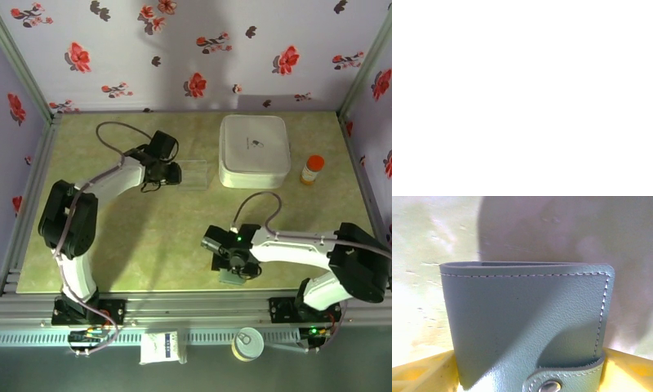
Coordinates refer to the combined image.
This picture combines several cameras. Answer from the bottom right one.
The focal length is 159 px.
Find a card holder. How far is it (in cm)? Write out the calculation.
Location: (526, 323)
Edge pixels: (449, 326), (605, 326)
Size in the image = 605 - 449 = 156 px
True size ≈ 6.6 cm
Distance from the camera = focal length · true size / size in the image = 159 · 6.6 / 156 = 6.7 cm
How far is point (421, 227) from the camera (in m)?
0.083
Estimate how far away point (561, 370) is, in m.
0.065
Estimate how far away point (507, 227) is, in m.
0.082
